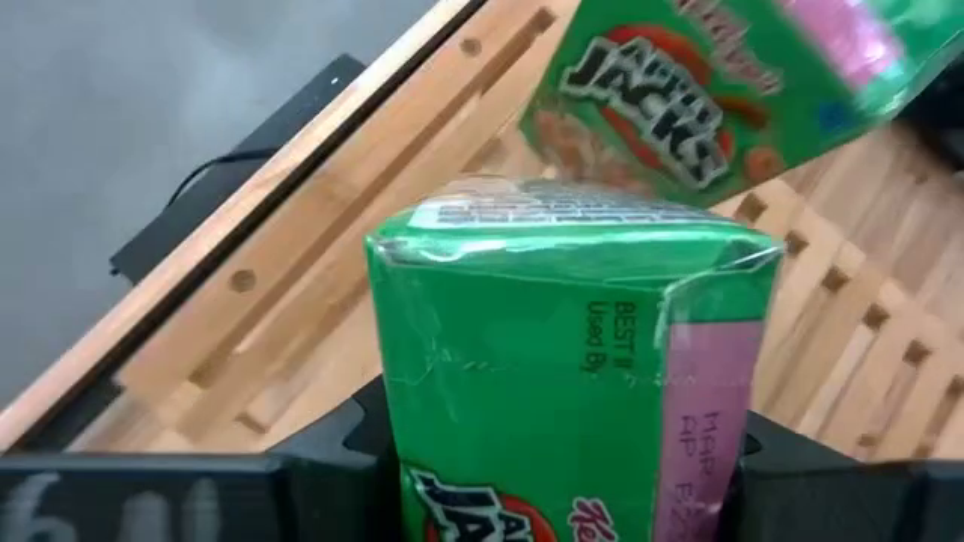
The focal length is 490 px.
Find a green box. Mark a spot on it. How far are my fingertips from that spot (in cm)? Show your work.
Where the fingertips would meet: at (530, 360), depth ≈ 11.0 cm
Green box: at (580, 362), depth ≈ 5.4 cm
Forward = object depth − fingertip depth = 5.4 − 11.0 = -5.6 cm
Right of the fingertips ≈ 0.0 cm
Down from the fingertips ≈ -0.9 cm
Total distance = √(forward² + right² + down²) = √((-5.6)² + 0.0² + (-0.9)²) = 5.7 cm
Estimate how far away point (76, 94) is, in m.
1.156
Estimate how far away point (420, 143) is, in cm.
21.1
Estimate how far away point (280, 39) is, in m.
1.253
